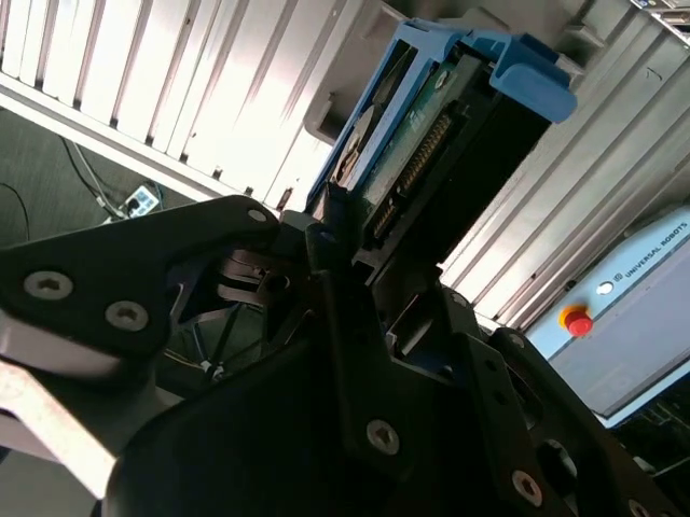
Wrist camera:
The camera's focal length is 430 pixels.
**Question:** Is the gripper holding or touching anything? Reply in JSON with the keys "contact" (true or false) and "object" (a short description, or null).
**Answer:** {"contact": true, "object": "black and blue device with an exposed green circuit board"}

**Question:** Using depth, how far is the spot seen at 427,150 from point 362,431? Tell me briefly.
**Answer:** ~0.073 m

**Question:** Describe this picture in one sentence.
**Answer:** A black robot gripper is at a black and blue device with an exposed circuit board, above a ribbed metal surface, with a Universal Robots control panel with a red button off to the right.

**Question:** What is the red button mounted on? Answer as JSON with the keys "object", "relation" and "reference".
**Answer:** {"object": "red button", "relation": "on", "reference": "light blue Universal Robots control panel"}

